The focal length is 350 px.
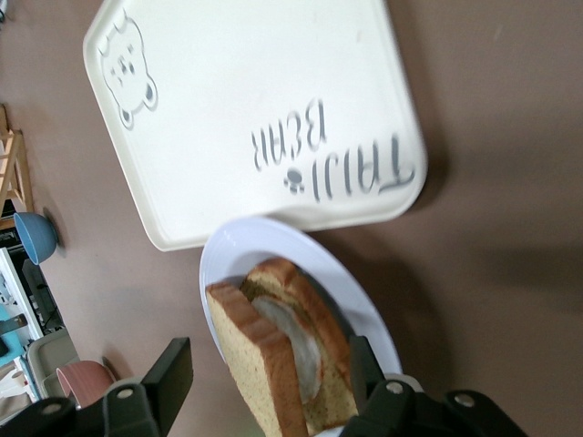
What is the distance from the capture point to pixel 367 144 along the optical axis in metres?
0.219

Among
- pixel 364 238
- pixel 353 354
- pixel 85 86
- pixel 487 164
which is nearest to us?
pixel 353 354

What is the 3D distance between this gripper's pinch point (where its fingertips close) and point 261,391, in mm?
89

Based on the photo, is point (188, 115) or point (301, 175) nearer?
point (301, 175)

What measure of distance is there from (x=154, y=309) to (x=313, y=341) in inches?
15.63

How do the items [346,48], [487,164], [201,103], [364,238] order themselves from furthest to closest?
[201,103] > [364,238] > [346,48] > [487,164]

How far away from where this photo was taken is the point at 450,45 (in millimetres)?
175

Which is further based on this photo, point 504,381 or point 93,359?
point 93,359

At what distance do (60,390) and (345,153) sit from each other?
156.2 centimetres

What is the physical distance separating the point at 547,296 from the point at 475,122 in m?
0.097

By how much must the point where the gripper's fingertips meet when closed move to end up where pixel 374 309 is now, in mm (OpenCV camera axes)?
(61, -4, 55)

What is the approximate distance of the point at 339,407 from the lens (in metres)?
0.252

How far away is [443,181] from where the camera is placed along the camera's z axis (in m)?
0.199

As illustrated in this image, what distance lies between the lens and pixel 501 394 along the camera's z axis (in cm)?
21.4

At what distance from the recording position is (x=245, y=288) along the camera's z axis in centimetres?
31.3

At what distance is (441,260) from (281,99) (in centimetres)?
15.5

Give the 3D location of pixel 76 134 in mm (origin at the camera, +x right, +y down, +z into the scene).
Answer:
(-347, -137, 557)

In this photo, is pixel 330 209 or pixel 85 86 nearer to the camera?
pixel 330 209

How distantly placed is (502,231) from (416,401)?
0.386 ft

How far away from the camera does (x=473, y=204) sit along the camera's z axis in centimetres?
19.1

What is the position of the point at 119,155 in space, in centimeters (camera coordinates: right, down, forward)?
(-22.1, -8.2, 44.5)

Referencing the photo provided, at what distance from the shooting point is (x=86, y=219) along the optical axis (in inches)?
25.91

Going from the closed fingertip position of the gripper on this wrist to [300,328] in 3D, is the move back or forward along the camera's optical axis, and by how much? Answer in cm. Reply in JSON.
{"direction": "forward", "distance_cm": 10.0}

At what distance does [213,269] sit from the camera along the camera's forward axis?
1.100 ft

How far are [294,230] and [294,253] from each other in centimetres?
2.0

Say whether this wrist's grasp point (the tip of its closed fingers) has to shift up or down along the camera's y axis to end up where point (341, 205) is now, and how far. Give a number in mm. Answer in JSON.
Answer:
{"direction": "up", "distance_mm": 70}

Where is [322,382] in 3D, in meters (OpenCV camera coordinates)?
(0.021, 0.121, 0.260)
